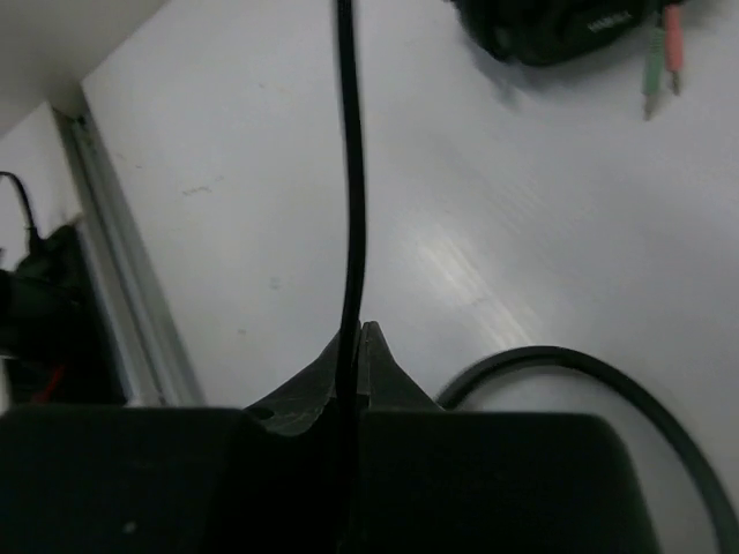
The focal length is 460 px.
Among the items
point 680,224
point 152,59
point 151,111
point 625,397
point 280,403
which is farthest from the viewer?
point 152,59

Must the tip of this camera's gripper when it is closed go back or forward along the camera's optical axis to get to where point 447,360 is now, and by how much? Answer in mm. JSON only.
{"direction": "forward", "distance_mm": 109}

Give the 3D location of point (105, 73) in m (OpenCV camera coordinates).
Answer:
(-0.304, -0.222, 0.497)

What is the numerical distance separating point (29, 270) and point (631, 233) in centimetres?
48.2

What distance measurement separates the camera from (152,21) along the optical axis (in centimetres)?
49.6

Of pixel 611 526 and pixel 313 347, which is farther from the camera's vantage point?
pixel 313 347

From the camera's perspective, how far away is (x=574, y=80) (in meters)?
0.29

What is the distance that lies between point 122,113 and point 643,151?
469 millimetres

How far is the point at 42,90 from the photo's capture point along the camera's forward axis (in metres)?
0.50

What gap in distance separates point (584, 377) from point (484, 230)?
101mm

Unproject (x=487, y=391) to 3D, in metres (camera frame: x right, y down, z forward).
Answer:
(0.058, 0.063, 0.242)

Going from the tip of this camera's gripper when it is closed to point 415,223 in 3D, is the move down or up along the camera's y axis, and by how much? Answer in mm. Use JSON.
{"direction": "up", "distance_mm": 52}

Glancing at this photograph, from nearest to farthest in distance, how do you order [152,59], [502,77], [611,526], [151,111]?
1. [611,526]
2. [502,77]
3. [151,111]
4. [152,59]

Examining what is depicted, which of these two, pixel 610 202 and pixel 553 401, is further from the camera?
pixel 610 202

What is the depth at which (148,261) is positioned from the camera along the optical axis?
0.38m

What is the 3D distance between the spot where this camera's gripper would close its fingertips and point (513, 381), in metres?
0.12

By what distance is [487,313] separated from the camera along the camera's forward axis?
0.849 feet

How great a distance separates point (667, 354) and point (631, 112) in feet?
0.47

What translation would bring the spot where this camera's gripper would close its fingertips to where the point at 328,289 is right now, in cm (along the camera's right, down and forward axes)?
(-2.8, -0.9, 15.3)

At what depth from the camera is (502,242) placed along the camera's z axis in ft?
0.88

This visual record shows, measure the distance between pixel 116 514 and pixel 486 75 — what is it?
0.34 metres

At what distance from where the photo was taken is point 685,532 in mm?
195

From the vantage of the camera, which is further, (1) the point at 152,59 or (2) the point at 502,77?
(1) the point at 152,59

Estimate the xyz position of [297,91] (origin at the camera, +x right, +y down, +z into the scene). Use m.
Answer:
(-0.068, -0.151, 0.375)

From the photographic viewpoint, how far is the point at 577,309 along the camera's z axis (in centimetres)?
24.2

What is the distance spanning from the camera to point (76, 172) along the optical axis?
450 millimetres

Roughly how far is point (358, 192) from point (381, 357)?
8.52 inches
